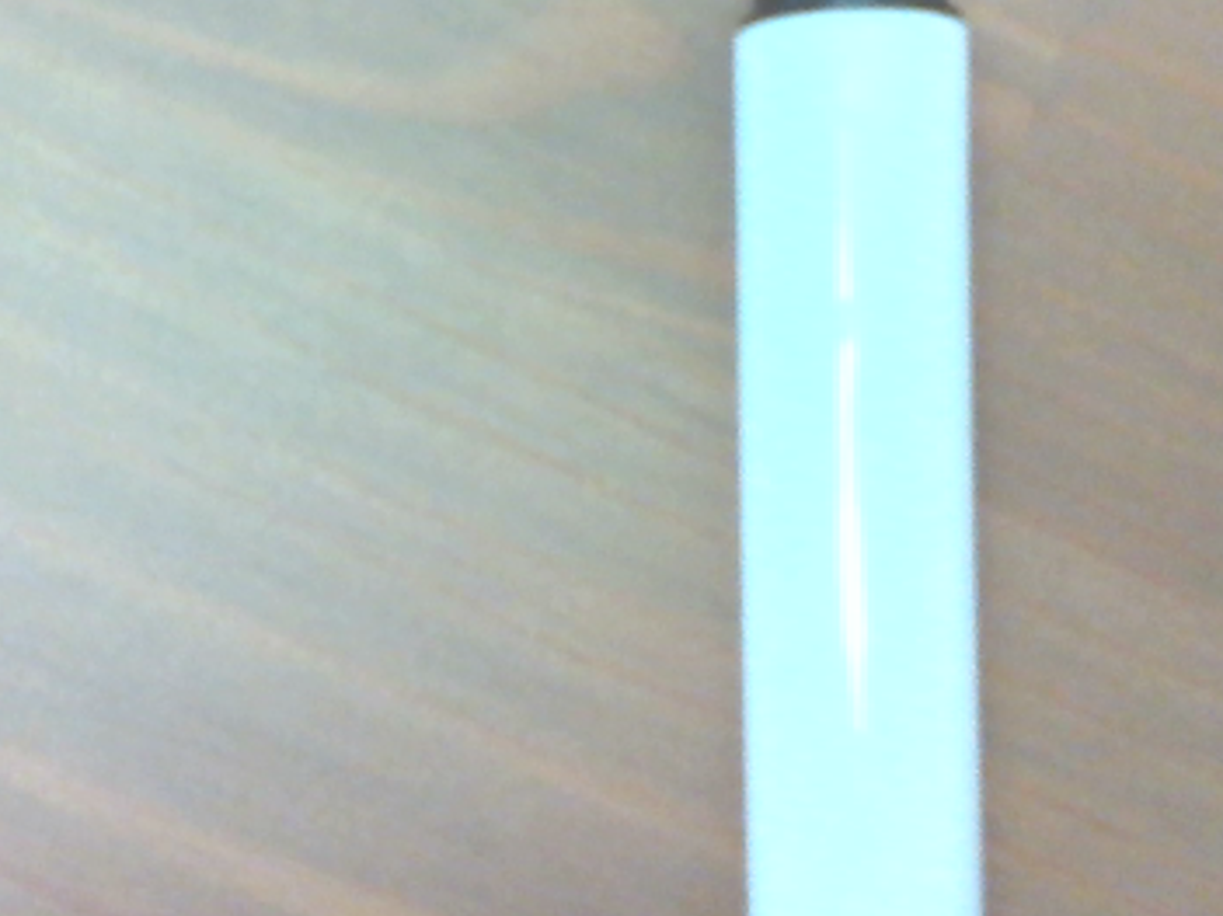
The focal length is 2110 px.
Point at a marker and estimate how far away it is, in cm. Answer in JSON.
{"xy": [851, 57], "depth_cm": 13.8}
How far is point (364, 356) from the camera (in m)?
0.151
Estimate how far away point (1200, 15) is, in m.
0.156
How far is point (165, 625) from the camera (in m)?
0.149
